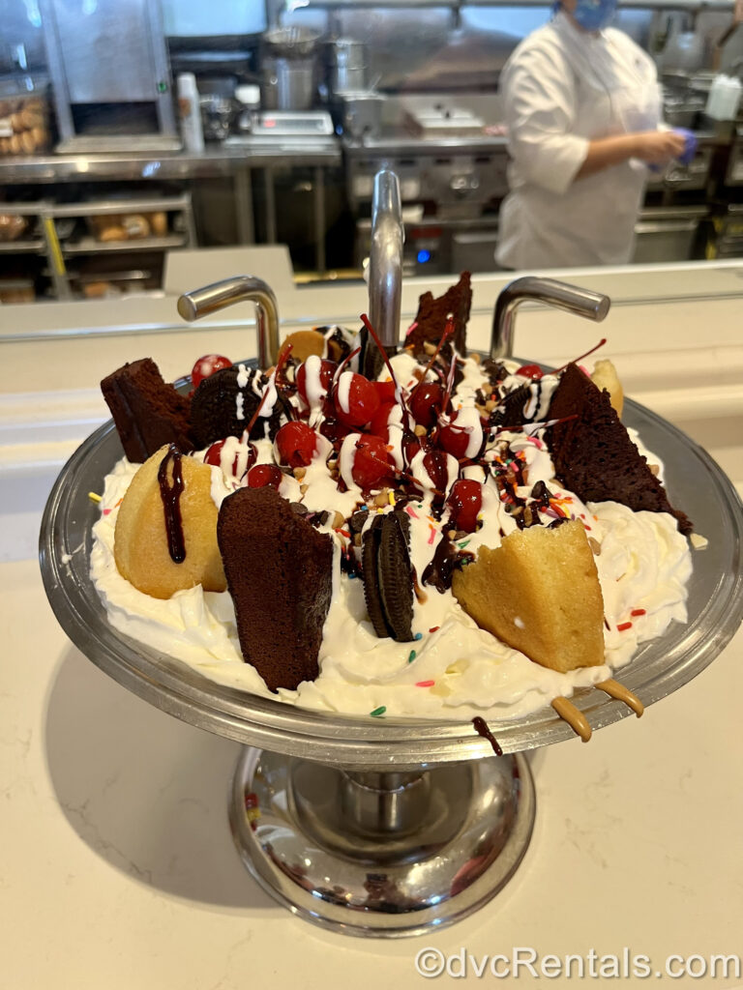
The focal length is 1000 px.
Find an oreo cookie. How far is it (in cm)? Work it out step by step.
Pixel: (388, 576)
Edge pixels: (385, 514), (393, 638)
Size in pixels = sqrt((393 - 385)^2 + (638 - 514)^2) = 124 px
Real size ≈ 4.3 cm
Distance from the camera = focal length * real size / size in pixels = 1000 * 4.3 / 124 = 34.7 cm
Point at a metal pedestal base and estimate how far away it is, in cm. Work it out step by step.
Pixel: (381, 839)
Edge pixels: (233, 833), (527, 842)
Size in pixels = sqrt((527 - 233)^2 + (842 - 833)^2) = 294 px
Real size ≈ 13.8 cm
Distance from the camera = focal length * real size / size in pixels = 1000 * 13.8 / 294 = 46.9 cm
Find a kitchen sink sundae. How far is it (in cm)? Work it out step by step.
Pixel: (388, 527)
Edge pixels: (106, 502), (686, 546)
Size in pixels = sqrt((686 - 106)^2 + (546 - 502)^2) = 582 px
Real size ≈ 21.9 cm
Distance from the camera = focal length * real size / size in pixels = 1000 * 21.9 / 582 = 37.6 cm
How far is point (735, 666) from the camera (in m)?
0.57
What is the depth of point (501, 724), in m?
0.33
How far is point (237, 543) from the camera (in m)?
0.34
